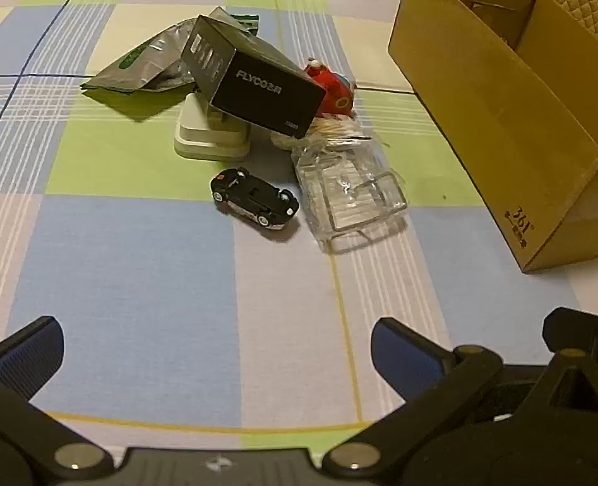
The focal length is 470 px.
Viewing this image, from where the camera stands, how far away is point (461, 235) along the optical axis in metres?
0.384

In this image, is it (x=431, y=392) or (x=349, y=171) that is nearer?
(x=431, y=392)

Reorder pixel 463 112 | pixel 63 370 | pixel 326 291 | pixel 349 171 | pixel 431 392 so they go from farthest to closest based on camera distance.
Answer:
1. pixel 463 112
2. pixel 349 171
3. pixel 326 291
4. pixel 63 370
5. pixel 431 392

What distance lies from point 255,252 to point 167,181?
0.311 ft

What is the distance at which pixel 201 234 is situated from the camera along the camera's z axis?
0.333 meters

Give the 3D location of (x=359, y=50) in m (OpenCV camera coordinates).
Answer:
(0.081, -0.235, 0.548)

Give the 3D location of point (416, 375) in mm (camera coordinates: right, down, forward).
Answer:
(30, 33, 114)

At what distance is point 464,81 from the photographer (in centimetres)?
41.3

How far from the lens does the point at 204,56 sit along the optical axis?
13.21 inches

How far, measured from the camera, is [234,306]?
0.995 feet

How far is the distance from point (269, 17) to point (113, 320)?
1.474 feet

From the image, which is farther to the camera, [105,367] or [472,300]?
[472,300]

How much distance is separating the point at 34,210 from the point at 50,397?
150 mm

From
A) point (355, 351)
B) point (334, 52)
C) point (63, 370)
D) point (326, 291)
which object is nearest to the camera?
point (63, 370)

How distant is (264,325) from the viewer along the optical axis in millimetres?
298

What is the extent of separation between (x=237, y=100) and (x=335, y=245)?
0.416ft

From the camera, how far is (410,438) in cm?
7.0

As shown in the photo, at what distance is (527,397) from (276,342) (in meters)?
0.226

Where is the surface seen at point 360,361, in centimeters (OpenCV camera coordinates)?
(4.1, 7.6, 29.6)

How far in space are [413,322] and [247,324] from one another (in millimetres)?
116

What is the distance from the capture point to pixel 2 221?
0.989ft

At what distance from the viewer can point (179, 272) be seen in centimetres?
31.0

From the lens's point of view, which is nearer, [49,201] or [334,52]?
[49,201]
